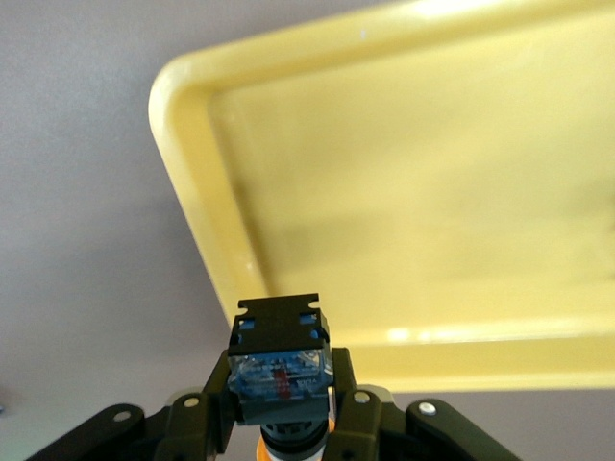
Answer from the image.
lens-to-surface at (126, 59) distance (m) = 0.220
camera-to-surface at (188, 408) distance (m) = 0.112
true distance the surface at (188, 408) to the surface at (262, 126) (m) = 0.169
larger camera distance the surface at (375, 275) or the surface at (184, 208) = surface at (375, 275)
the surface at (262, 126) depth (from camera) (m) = 0.231
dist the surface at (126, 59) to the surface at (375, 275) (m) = 0.216
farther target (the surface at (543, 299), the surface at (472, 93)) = surface at (543, 299)
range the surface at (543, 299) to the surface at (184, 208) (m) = 0.258
